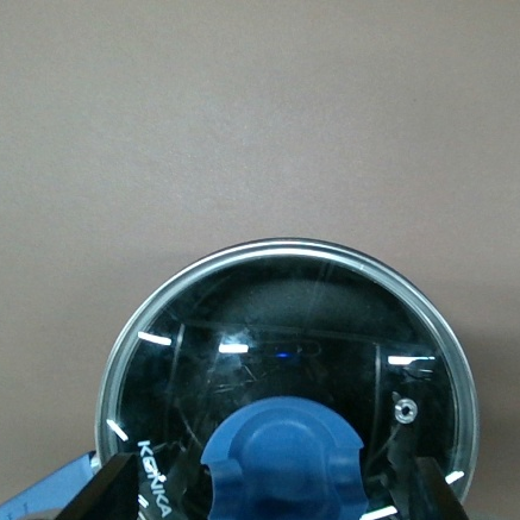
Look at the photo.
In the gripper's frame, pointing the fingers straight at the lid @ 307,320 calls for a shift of 0.011 metres to the right and 0.046 metres up.
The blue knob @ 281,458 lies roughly 0.006 metres from the fingertips.
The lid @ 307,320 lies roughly 0.061 metres from the fingertips.
